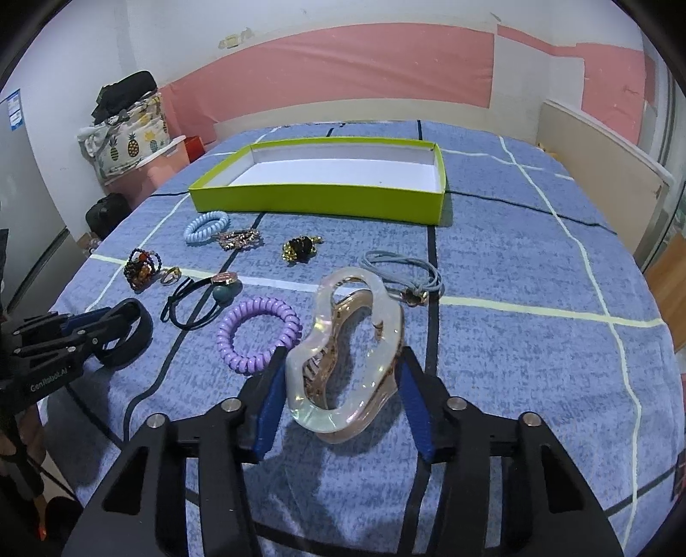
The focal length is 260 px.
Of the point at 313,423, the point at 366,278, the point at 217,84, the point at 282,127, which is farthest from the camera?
the point at 217,84

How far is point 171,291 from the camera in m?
0.191

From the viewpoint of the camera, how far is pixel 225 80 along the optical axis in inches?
45.98

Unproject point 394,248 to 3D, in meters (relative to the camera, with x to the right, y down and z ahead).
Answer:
(0.041, -0.030, 0.202)

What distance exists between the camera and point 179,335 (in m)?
0.159

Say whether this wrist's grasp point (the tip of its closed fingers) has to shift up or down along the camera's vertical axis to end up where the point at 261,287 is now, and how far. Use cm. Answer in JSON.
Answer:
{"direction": "up", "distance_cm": 3.7}

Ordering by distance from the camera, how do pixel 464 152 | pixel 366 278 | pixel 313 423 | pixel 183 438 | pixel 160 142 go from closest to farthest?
pixel 183 438
pixel 313 423
pixel 366 278
pixel 464 152
pixel 160 142

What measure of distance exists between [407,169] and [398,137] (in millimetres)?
136

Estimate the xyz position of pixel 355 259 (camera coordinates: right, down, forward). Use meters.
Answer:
(0.010, -0.021, 0.196)

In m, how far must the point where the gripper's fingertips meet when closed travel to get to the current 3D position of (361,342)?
0.023

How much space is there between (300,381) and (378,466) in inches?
2.15

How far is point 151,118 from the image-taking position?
3.041 feet

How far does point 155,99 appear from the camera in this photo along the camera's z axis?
0.885m

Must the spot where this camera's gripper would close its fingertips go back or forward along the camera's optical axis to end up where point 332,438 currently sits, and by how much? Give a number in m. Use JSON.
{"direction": "back", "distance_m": 0.025}

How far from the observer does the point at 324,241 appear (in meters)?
0.214

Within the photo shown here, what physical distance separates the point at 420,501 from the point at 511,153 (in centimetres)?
50.5

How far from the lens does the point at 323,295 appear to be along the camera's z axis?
5.24 inches

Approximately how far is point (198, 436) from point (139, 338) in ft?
0.449

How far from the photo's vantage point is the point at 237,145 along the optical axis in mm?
463

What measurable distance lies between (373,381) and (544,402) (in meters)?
0.107

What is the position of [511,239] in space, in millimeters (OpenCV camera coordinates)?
(155, -44, 202)

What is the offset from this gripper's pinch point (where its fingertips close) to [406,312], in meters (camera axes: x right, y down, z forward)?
(0.039, -0.021, 0.031)

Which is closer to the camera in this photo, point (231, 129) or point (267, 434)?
point (267, 434)

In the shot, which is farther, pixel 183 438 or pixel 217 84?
pixel 217 84

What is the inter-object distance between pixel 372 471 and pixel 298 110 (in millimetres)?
1664

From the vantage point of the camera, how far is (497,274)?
0.175m
